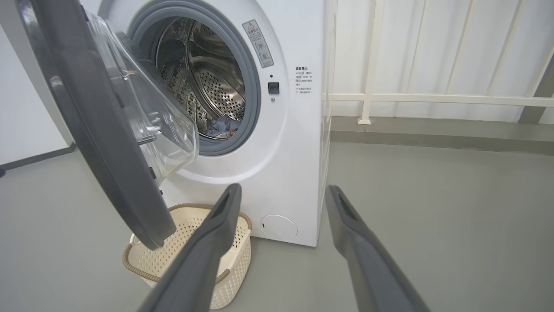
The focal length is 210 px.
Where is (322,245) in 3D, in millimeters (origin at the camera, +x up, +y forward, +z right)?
(-250, 586, 123)

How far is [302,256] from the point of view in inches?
22.28

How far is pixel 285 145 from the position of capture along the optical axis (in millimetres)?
441

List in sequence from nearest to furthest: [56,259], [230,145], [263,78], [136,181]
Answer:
[136,181] → [263,78] → [230,145] → [56,259]

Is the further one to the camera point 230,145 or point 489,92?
point 489,92

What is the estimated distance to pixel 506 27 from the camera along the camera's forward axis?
828 millimetres

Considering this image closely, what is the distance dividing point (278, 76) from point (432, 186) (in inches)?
29.28

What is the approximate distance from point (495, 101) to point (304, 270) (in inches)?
46.38

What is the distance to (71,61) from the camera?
0.154 meters

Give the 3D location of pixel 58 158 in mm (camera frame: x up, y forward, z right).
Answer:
(-17, 1296, -1419)

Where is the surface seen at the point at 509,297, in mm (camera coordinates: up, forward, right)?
(-305, 418, 495)

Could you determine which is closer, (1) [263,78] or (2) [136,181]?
(2) [136,181]

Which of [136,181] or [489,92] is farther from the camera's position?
[489,92]

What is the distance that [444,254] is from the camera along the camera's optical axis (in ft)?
1.742

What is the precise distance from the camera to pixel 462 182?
0.785m

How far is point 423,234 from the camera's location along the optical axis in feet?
1.948

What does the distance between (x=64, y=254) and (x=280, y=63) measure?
2.849ft

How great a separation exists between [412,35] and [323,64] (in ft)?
2.870

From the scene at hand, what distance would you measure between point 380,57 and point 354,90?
0.185 metres

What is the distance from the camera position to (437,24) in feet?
2.920

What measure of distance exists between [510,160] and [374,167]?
0.602m

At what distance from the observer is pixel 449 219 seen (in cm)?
63.1

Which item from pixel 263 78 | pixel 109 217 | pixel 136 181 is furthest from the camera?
pixel 109 217
